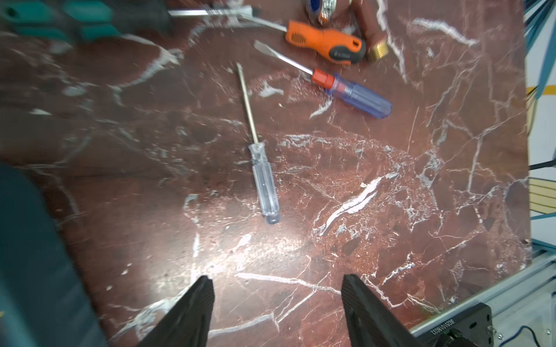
Operator: For alignment with the orange handle at (340, 47), is a left correction of the hand required? Return a boolean.
Robot: false
Operator: How far does the arm still need to advance before the fingertips are even with the orange handle at (340, 47)? Give it in cm. Just the number.
Robot: 16.3
Operator: As viewed from the wrist camera, by how much is the orange handle at (340, 47) above or below the gripper's line? Give it in cm.
Robot: 10.5 up
